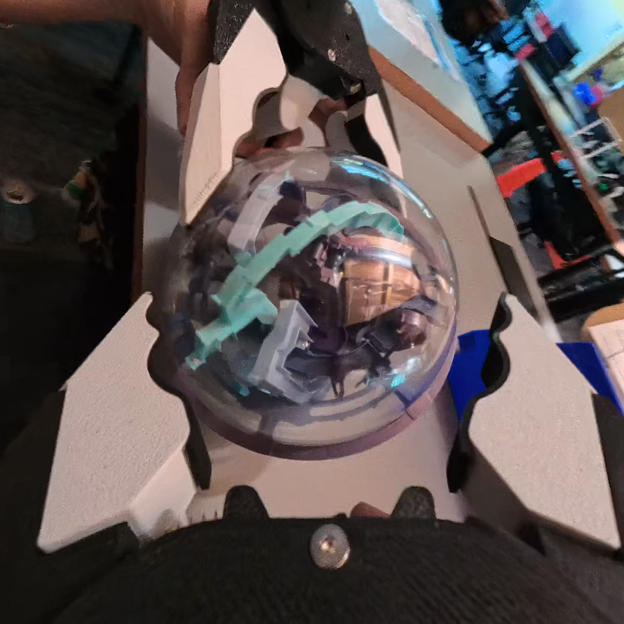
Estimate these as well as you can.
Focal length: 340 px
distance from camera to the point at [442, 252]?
0.152 m
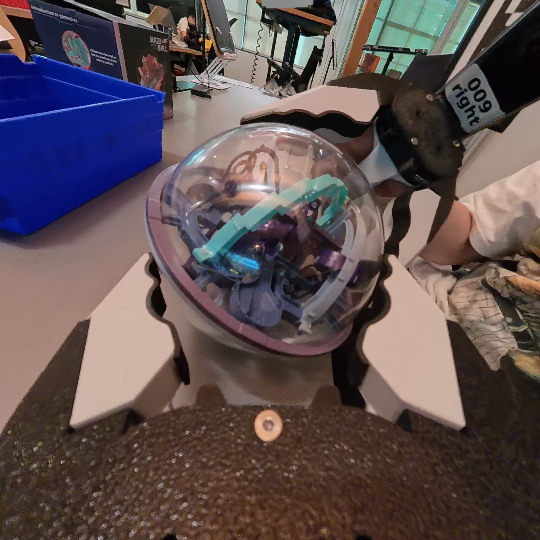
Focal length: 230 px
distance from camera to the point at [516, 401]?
0.234 m
